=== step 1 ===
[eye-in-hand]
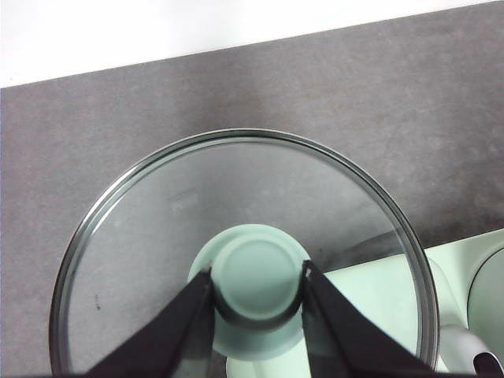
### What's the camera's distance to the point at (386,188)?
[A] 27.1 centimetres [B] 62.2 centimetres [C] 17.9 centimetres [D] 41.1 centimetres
D

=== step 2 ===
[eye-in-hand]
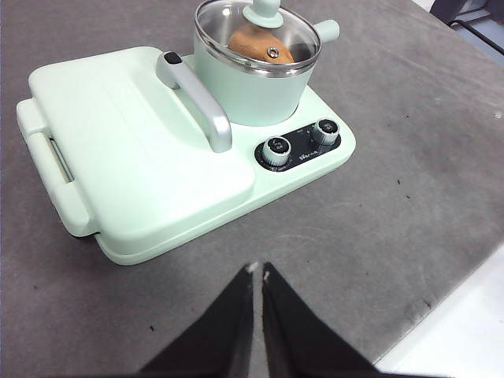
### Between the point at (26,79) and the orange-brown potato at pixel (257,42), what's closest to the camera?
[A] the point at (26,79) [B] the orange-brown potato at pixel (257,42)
B

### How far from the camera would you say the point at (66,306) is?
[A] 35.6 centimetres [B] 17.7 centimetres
A

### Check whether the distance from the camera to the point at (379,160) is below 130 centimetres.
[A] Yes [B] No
A

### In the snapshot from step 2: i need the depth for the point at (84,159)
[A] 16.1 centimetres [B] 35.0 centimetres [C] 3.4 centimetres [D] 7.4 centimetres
B

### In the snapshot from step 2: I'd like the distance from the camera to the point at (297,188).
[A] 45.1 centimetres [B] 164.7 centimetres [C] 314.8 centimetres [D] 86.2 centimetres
A

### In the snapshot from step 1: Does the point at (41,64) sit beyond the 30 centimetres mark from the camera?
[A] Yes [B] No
A

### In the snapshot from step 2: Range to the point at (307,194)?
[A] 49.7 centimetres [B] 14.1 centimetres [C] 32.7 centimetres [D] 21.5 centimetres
A

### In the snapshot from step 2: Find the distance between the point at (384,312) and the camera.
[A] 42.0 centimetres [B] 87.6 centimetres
A

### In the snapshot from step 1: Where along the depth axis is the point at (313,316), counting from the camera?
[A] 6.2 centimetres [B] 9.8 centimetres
B

